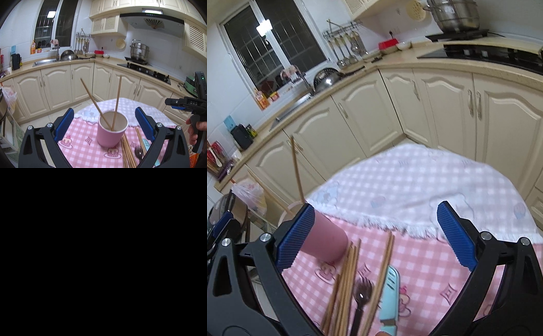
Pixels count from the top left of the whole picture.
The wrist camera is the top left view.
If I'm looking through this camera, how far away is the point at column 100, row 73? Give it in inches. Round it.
Estimated at 50 inches.
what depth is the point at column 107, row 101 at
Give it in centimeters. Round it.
The camera is 45 centimeters from the point at column 107, row 101.
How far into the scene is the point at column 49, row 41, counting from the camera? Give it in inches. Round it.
Maybe 43 inches.
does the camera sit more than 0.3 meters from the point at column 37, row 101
yes
